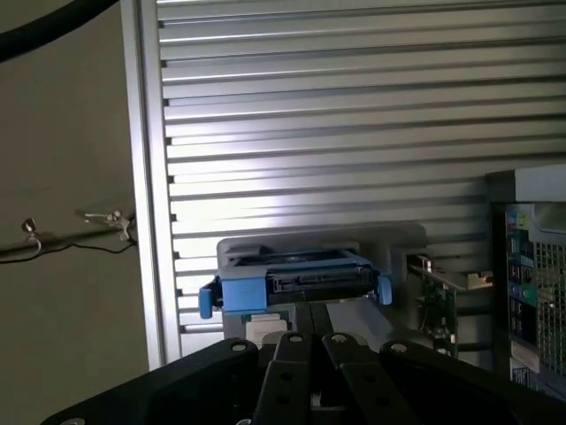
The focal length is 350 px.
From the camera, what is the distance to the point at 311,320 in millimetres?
134

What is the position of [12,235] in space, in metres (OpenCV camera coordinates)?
(-1.013, 0.073, 1.291)

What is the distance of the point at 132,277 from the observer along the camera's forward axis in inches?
49.28

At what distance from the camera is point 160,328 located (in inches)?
14.69

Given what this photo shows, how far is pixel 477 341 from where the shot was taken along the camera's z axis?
14.63 inches

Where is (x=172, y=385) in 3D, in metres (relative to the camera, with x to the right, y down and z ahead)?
(-0.027, 0.042, 0.085)

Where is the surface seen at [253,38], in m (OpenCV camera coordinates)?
(-0.031, -0.185, 0.360)

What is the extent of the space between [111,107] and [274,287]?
1283mm

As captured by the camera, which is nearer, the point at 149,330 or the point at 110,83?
the point at 149,330

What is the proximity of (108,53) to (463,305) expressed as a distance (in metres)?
1.38

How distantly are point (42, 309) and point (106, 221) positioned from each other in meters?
0.74

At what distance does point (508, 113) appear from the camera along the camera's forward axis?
0.36 metres

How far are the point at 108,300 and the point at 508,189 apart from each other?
130.8 centimetres

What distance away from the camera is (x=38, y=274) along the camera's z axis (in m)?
1.27

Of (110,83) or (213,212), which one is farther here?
(110,83)

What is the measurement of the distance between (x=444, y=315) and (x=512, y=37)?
296 millimetres

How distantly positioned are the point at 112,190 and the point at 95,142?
18.9cm

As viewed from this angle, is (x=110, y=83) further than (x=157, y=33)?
Yes

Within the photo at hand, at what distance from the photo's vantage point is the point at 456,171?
36.5 cm

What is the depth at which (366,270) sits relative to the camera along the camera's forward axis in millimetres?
222

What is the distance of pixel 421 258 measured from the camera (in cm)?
31.6
